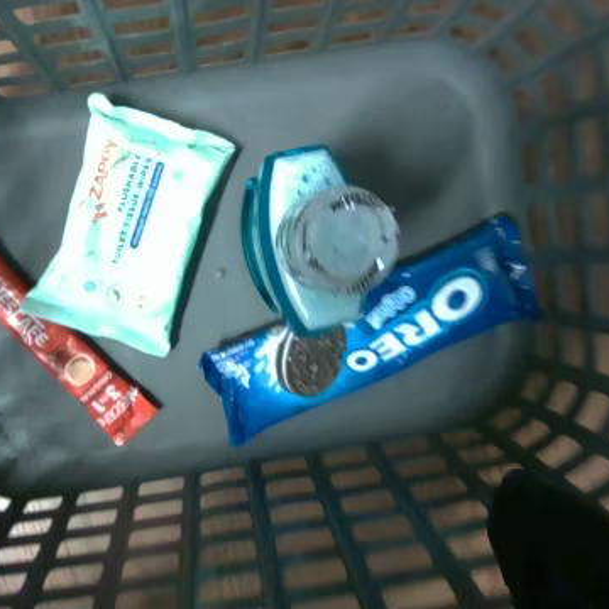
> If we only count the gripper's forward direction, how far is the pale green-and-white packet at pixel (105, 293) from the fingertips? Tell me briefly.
Something like 20.7 centimetres.
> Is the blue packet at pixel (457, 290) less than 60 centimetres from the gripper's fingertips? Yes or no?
yes
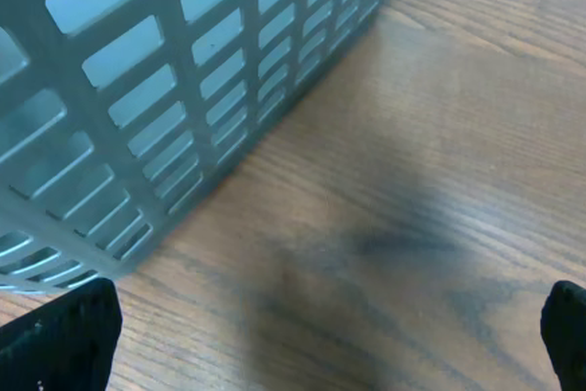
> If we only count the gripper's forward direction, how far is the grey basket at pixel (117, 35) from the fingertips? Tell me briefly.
Something like 5.2 centimetres.
